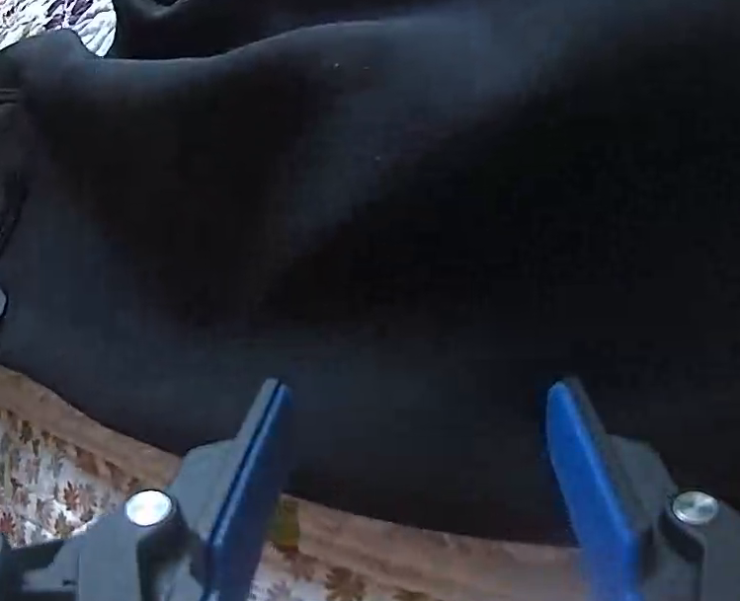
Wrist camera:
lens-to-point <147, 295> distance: 206 millimetres
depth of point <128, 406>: 199 millimetres
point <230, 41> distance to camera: 202 millimetres
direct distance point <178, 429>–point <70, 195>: 125 millimetres
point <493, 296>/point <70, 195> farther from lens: Point <70, 195>
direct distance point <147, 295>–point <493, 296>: 129 millimetres
